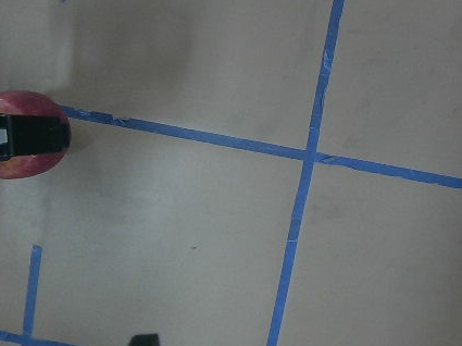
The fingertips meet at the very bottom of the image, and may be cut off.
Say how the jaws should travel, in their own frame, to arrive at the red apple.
22.4cm to the left, 7.8cm up, 26.0cm forward
